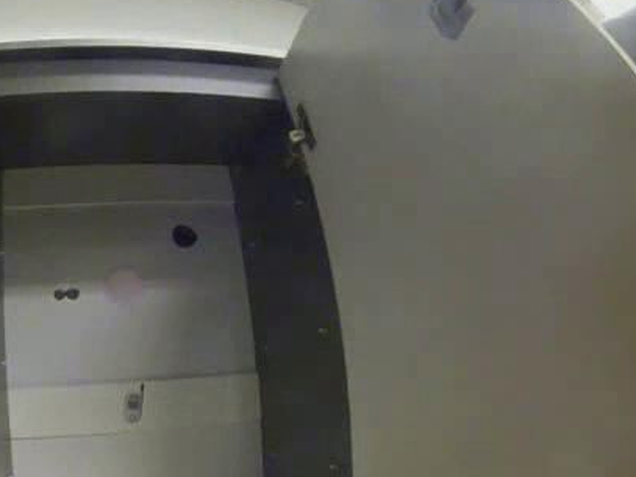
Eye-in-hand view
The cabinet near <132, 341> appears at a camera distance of 25 in.
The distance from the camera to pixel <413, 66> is 16 in.
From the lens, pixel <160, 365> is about 25 in away.
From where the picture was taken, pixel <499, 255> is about 13 in away.
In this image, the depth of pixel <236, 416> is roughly 26 in.
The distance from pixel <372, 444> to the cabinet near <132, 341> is 15 in.
